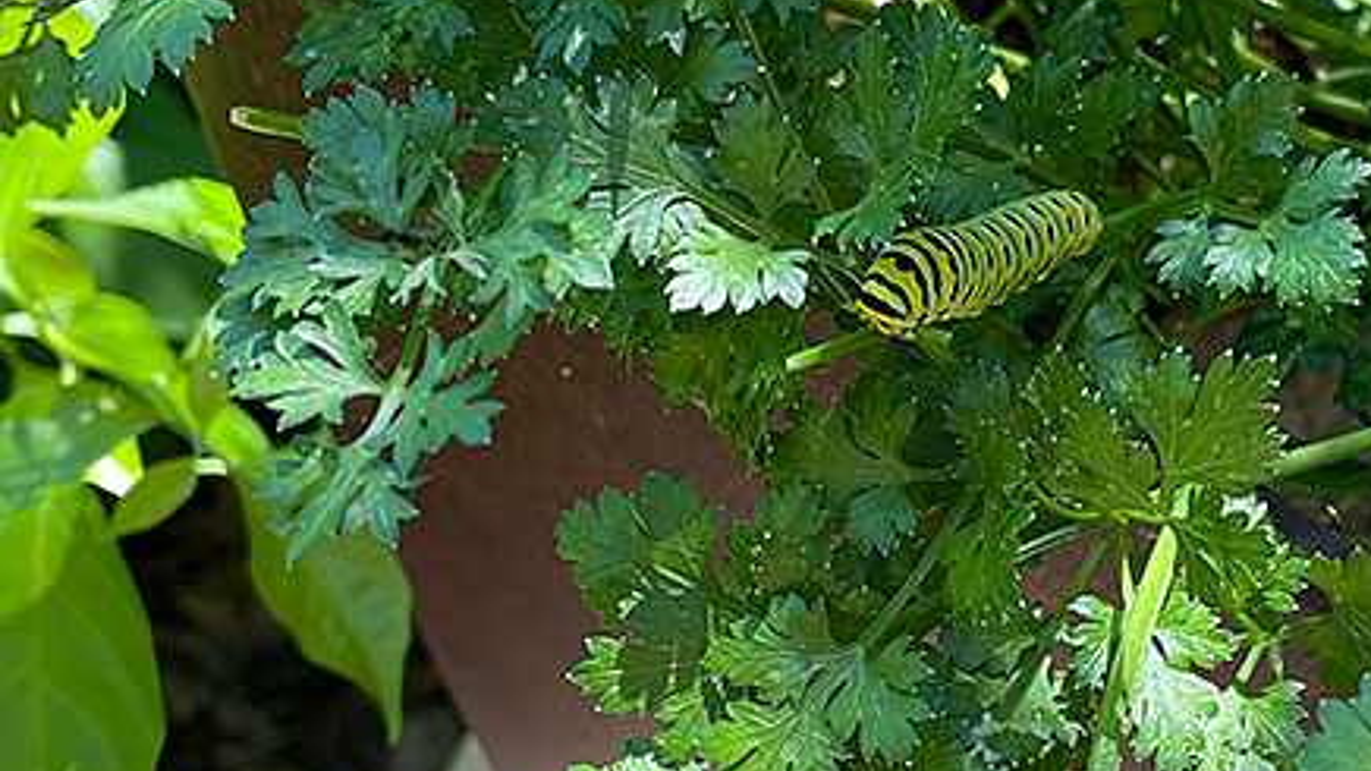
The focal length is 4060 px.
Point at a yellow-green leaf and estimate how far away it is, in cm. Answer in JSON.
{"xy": [338, 605], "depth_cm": 76.3}
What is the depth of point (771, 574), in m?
0.522
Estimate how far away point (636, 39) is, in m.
0.535
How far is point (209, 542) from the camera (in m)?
1.027
